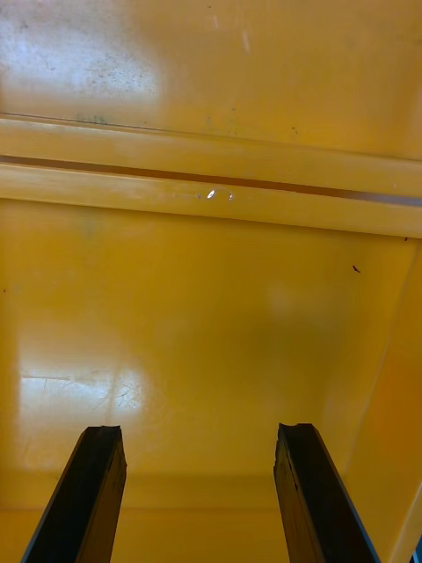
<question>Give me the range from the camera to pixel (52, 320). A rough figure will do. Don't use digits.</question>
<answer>Two hundred thirty-eight millimetres</answer>
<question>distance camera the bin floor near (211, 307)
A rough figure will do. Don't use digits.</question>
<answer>Two hundred forty-four millimetres</answer>
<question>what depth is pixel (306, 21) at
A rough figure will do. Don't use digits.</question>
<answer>One hundred ninety-one millimetres</answer>
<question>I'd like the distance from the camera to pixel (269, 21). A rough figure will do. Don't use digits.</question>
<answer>One hundred eighty-nine millimetres</answer>
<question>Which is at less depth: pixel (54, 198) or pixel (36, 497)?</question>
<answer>Pixel (54, 198)</answer>
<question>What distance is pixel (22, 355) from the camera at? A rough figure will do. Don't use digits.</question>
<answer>Two hundred forty-five millimetres</answer>
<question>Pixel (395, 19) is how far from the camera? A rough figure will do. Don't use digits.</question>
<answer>One hundred ninety-three millimetres</answer>
